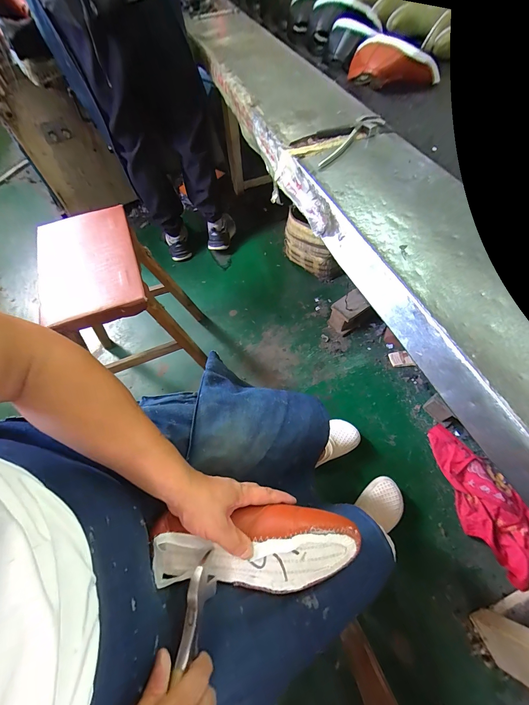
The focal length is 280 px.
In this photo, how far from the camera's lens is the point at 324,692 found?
2.336 ft

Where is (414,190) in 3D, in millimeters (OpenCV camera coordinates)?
(253, -274, 479)

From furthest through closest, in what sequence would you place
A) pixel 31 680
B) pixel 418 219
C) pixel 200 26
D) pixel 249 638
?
pixel 200 26
pixel 418 219
pixel 249 638
pixel 31 680

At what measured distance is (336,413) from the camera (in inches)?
40.33

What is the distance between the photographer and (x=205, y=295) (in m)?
1.335

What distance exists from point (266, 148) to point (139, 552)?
0.731 metres

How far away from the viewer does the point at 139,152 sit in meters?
0.997

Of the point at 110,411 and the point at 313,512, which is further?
the point at 313,512

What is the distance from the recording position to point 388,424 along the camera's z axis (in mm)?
993

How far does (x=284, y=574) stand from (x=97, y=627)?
0.199 m

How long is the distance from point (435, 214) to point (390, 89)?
1.882 feet

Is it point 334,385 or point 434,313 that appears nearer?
point 434,313

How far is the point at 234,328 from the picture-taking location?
1.200 m

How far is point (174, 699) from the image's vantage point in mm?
238

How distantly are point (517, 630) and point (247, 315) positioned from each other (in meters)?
1.155

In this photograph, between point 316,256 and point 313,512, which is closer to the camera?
point 313,512

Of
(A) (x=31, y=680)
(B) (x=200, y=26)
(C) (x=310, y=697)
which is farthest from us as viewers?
(B) (x=200, y=26)

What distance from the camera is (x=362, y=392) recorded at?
3.448ft

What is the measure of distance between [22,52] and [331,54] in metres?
0.830

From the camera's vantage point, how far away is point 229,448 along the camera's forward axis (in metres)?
0.421

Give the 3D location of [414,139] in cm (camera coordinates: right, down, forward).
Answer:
(33.4, -47.4, 63.0)

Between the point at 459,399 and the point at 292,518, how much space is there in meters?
0.243

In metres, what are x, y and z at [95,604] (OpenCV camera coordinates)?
(-0.135, 0.201, 0.225)
